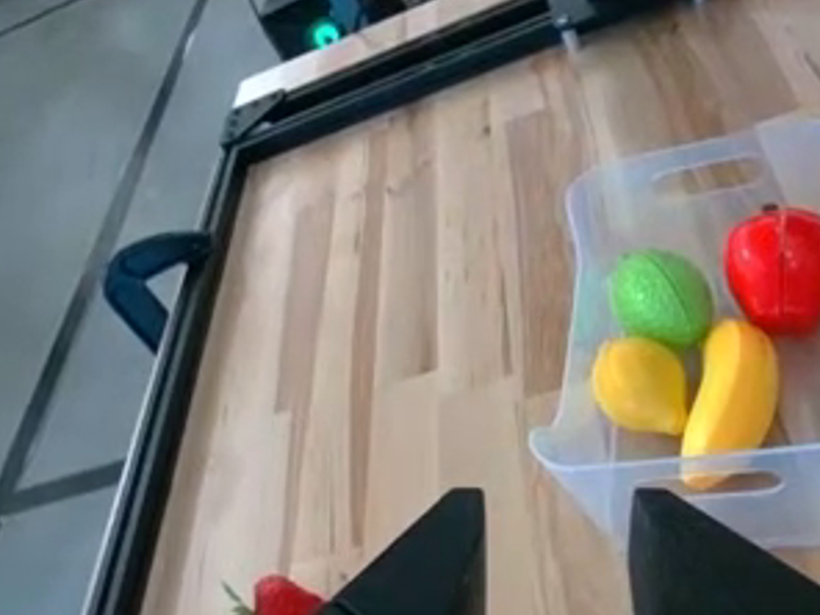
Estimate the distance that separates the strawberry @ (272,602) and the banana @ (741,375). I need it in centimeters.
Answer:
Roughly 25.1 centimeters in a straight line.
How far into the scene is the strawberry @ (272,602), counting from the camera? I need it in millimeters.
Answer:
Estimated at 445 millimeters.
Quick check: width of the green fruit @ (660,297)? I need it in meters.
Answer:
0.054 meters wide.
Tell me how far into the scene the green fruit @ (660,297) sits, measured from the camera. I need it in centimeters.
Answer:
Somewhere near 43.3 centimeters.
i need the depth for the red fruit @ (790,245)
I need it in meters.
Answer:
It's roughly 0.397 meters from the lens.
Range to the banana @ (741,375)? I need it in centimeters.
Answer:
It's roughly 39.6 centimeters from the lens.
